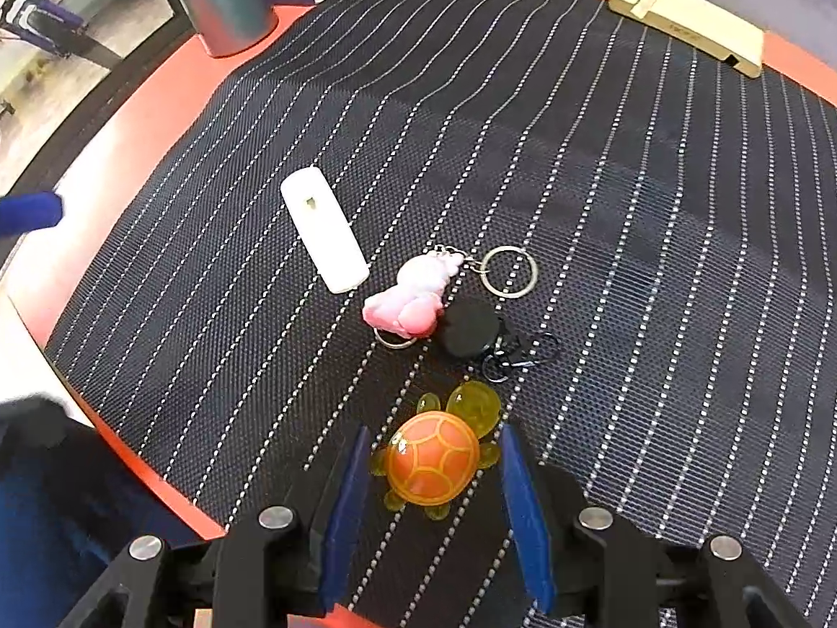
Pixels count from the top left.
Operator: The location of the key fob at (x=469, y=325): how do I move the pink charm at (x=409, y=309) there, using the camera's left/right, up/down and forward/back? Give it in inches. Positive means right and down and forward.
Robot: 0.9, 0.2, 0.2
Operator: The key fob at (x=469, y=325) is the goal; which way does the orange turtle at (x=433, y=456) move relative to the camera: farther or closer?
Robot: farther
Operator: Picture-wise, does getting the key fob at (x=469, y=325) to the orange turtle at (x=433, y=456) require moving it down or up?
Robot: down
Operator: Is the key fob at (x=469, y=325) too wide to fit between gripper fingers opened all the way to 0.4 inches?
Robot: Yep.
